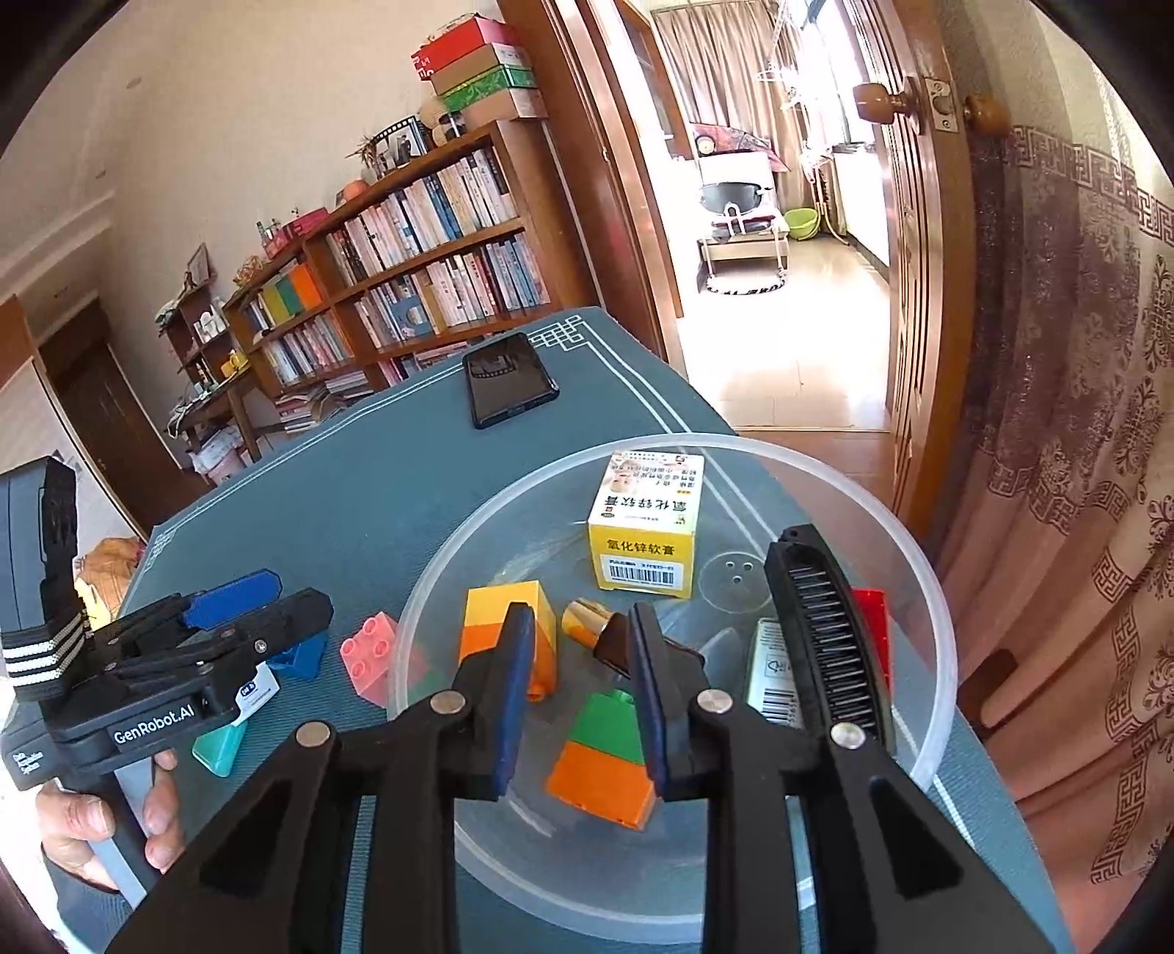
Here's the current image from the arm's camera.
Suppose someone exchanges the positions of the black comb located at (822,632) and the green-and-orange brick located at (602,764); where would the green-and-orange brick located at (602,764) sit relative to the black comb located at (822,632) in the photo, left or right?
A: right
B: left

A

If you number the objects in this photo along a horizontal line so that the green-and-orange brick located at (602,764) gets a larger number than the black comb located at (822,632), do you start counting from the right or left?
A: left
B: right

B

